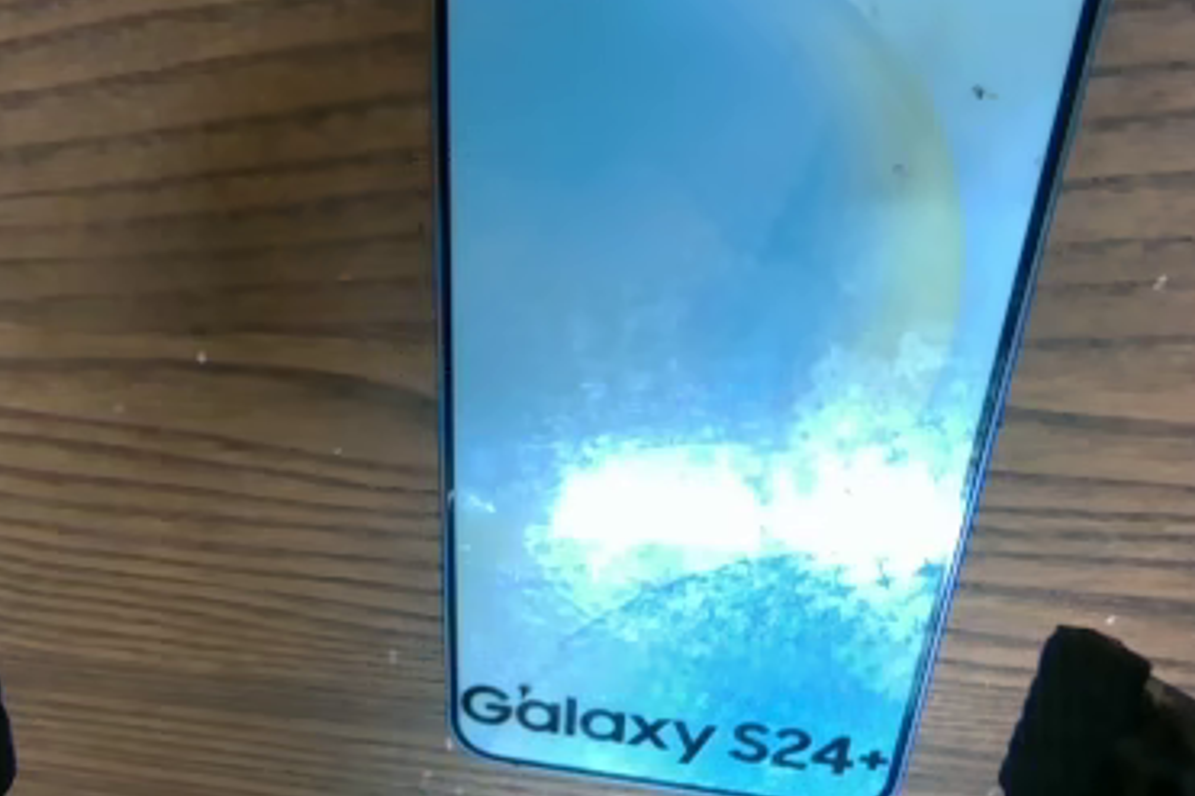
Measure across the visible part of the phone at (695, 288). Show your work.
Actual size ≈ 7.4 cm
Opposite edges: (439, 288), (1029, 288)
Size in pixels = 1029 − 439 = 590 px
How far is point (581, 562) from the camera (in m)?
0.160
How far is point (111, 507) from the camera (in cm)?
18.4
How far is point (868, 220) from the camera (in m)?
0.127
